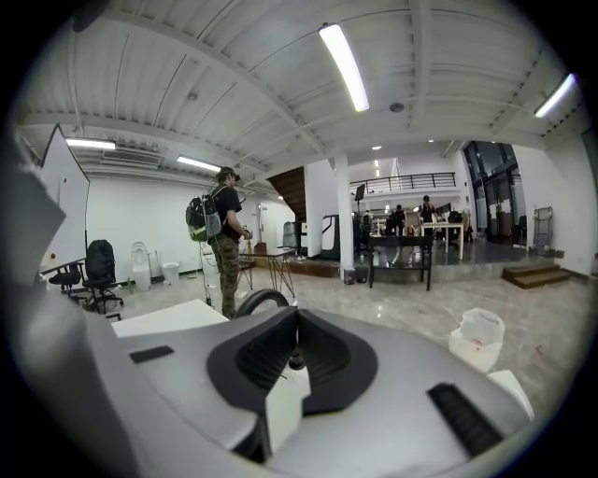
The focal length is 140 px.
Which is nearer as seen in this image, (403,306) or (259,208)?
(403,306)

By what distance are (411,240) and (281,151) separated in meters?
3.162

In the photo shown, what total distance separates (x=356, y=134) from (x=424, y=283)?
3.094 metres

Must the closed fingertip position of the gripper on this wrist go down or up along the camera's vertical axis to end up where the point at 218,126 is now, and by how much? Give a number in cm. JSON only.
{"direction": "up", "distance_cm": 199.8}

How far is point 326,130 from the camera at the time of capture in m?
2.270

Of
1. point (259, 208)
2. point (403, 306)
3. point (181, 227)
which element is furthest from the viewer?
point (259, 208)

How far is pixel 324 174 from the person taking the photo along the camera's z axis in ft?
13.293

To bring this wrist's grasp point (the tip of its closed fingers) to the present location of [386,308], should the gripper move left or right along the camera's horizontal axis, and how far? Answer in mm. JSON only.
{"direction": "right", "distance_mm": 1119}

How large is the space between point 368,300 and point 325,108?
2.961 metres

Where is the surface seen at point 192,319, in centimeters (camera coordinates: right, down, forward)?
(-54.5, 42.3, 56.1)

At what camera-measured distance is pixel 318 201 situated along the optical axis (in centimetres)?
359.3

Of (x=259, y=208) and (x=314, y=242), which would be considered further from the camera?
(x=259, y=208)

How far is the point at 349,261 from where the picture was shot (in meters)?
2.548

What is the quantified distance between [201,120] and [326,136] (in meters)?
2.325

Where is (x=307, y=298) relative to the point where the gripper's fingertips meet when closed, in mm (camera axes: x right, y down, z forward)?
(155, 867, 1921)

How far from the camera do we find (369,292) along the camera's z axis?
1990mm

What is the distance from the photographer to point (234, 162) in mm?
2908

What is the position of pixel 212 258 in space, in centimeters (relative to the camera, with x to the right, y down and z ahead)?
(-237.4, 57.1, 354.2)

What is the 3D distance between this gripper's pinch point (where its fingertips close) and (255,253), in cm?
176.9

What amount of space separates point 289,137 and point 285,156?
72.6cm

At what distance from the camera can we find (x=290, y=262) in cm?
337.6

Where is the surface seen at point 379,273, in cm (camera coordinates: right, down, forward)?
(161.1, 70.1, 250.5)

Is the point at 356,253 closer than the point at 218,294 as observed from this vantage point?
No

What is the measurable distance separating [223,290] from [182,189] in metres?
3.528

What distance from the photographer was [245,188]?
14.194 ft

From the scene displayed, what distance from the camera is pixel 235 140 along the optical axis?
2.380m

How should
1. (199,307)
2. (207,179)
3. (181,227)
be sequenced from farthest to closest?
(207,179) → (181,227) → (199,307)
